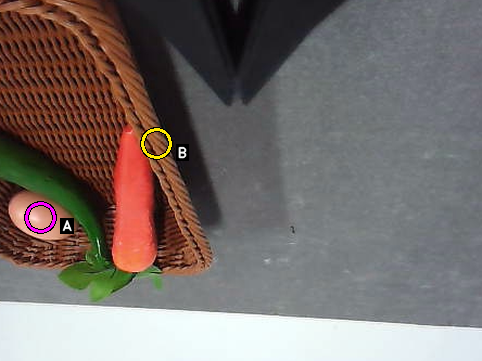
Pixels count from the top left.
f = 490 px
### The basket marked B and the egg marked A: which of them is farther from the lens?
the egg

